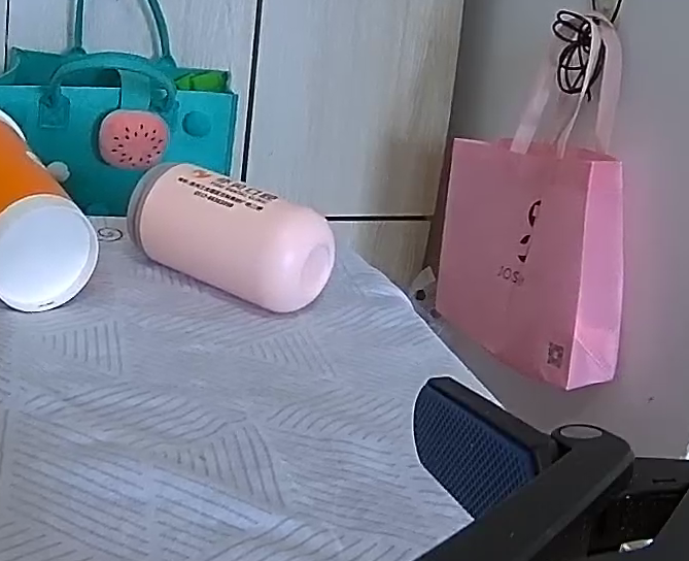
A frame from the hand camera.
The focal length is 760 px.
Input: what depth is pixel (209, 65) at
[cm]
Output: Maybe 102.5 centimeters.
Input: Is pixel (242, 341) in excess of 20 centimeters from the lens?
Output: Yes
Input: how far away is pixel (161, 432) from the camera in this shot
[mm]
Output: About 287 millimeters from the camera.
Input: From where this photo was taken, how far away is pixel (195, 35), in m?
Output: It's roughly 1.001 meters from the lens.
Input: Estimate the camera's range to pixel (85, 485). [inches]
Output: 9.7 inches.
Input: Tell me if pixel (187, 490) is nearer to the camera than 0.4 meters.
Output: Yes
